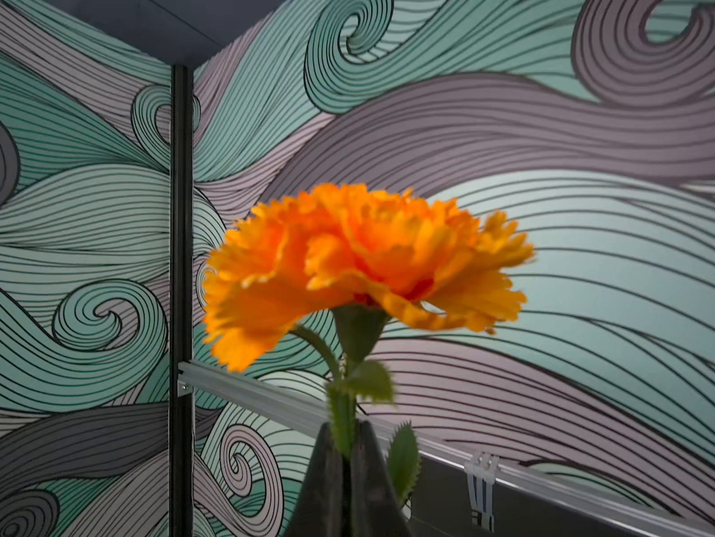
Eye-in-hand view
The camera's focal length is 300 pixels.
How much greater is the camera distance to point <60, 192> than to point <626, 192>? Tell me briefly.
Something like 21.5 centimetres.
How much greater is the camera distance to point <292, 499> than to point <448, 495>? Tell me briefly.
Something like 16.9 centimetres.
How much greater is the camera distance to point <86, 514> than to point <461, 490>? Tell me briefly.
Something like 20.6 centimetres.
